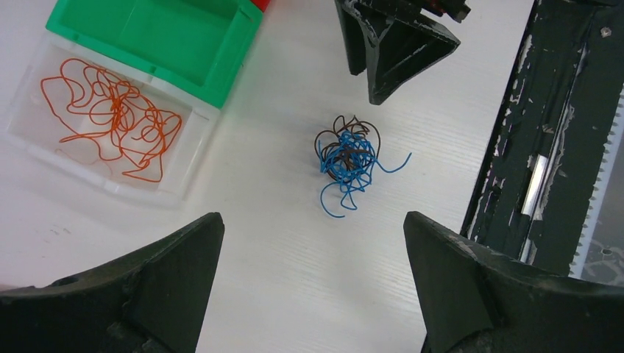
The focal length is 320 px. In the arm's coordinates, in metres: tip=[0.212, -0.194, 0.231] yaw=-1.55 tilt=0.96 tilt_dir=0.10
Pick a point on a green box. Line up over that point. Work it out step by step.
Green box: at (182, 40)
Where the gripper would land: (334, 208)
Gap right in the image ~ -0.185 m
Gap up in the image ~ 0.207 m
Image right, in the arm's axes = (cos(yaw), sin(yaw)) = (cos(-1.55), sin(-1.55)) = (0.021, -1.000)
Image up, in the arm's axes = (-sin(yaw), cos(yaw)) = (1.000, 0.021)
Move = gap right * image right + gap up * image up = -0.185 * (0.021, -1.000) + 0.207 * (1.000, 0.021) = (0.203, 0.189) m
New position = tip + move = (0.212, -0.194) + (0.203, 0.189) = (0.415, -0.005) m
Distance to move = sqrt(0.203**2 + 0.189**2) = 0.277 m
Lined up before the move (within 0.02 m)? 0.277 >= 0.02, so no
